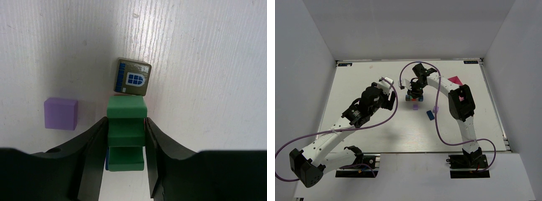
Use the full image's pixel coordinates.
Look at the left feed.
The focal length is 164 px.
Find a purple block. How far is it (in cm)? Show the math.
Pixel: (61, 113)
Opposite edges: (59, 129), (61, 98)
Span in the image = sqrt((61 - 59)**2 + (129 - 98)**2) = 31 px
Physical span ~ 3.2 cm
Depth = focal length * physical span / span in the image = 164 * 3.2 / 31 = 16.9 cm
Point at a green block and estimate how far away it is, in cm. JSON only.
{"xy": [126, 134], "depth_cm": 12.8}
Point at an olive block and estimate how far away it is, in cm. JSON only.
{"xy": [132, 79], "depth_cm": 14.4}
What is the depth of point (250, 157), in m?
0.033
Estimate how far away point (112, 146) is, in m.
0.128
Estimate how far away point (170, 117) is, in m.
0.192
